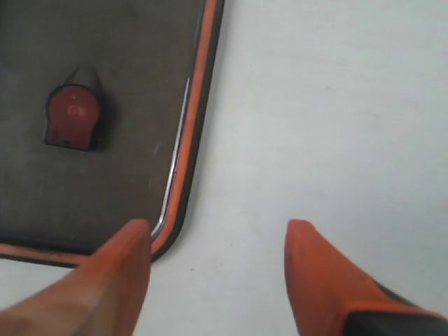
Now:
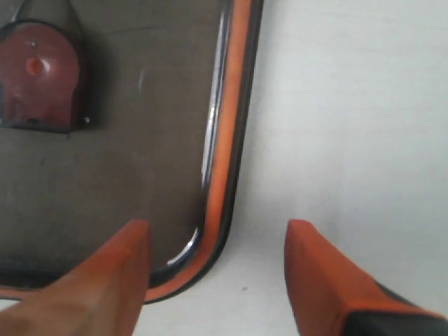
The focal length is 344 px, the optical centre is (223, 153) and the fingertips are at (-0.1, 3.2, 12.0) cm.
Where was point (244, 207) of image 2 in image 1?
[196, 208]
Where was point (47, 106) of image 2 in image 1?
[76, 133]
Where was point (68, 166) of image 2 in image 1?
[82, 172]
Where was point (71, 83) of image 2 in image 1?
[93, 121]
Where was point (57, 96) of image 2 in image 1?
[83, 128]
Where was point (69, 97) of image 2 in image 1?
[90, 129]
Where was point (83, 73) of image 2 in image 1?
[100, 116]
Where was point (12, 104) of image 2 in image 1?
[55, 131]
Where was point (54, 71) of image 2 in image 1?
[83, 114]
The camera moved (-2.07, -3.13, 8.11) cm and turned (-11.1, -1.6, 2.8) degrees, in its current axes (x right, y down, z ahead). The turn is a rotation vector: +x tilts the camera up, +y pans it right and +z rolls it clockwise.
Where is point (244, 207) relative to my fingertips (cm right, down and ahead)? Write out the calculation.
Same point in image 1: (196, 208)
Lens distortion: small
With the camera's turn undone = (196, 208) rotated by (11.1, 1.6, -2.8) degrees = (207, 142)
Shift in y = 142 - 207 = -65 px
Pixels from centre = 142 - 153 = -11 px
Depth = (focal length * move down - pixels from centre * move ahead) / shift = (344 * (-3.13) - (-11) * 8.11) / (-65) = (-1076.72 - (-89.21)) / (-65) = -987.51 / (-65) = 15.2 cm
Right of the camera = (x - centre x) * depth / focal length = (244 - 223) * 15.2 / 344 = 0.9 cm
Down from the camera = (y - centre y) * depth / focal length = (207 - 153) * 15.2 / 344 = 2.4 cm
From the fingertips = (right, down, depth) - fingertips = (0.9, 2.4, 15.2) - (-0.1, 3.2, 12.0) = (1.0, -0.8, 3.2) cm
Would the fingertips close on that exact spot? no
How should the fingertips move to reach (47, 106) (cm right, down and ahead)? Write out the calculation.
Same point in image 1: (76, 133)
Lens distortion: small
With the camera's turn undone = (76, 133) rotated by (11.1, 1.6, -2.8) degrees = (81, 72)
Shift in x = 81 - 47 = 34 px
Pixels from centre = 81 - 223 = -142 px
Depth = (focal length * move right - pixels from centre * move ahead) / shift = (344 * (-2.07) - (-142) * 8.11) / 34 = (-712.08 - (-1151.62)) / 34 = 439.54 / 34 = 12.9 cm
Right of the camera = (x - centre x) * depth / focal length = (47 - 223) * 12.9 / 344 = -6.6 cm
Down from the camera = (y - centre y) * depth / focal length = (106 - 153) * 12.9 / 344 = -1.8 cm
From the fingertips = (right, down, depth) - fingertips = (-6.6, -1.8, 12.9) - (-0.1, 3.2, 12.0) = (-6.5, -5.0, 0.9) cm
Would the fingertips close on that exact spot? no
